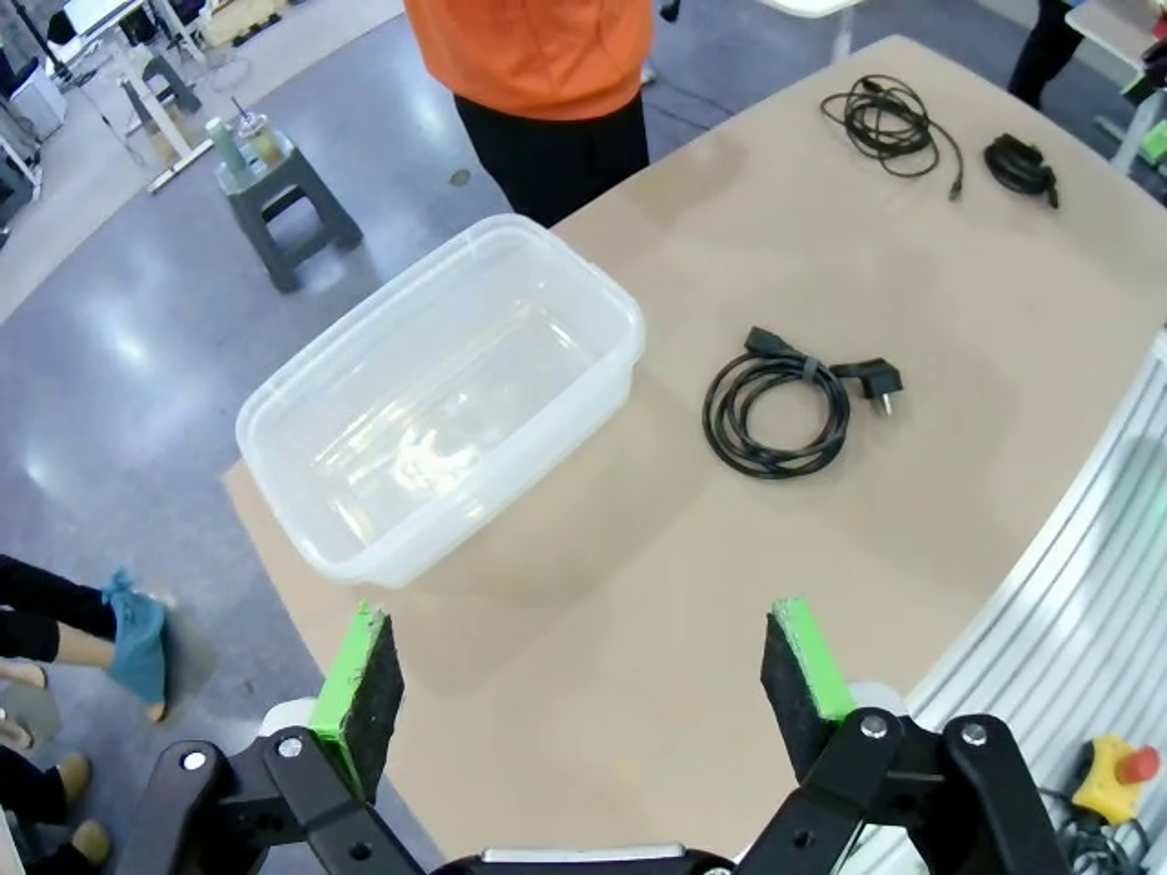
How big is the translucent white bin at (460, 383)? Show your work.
Actual size ≈ 33.0 cm
Opposite edges: (283, 525), (599, 272)
Size in pixels = √((599 - 283)² + (525 - 272)²) = 405 px
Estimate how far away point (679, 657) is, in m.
0.508
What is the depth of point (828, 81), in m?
0.815
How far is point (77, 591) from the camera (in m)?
1.276
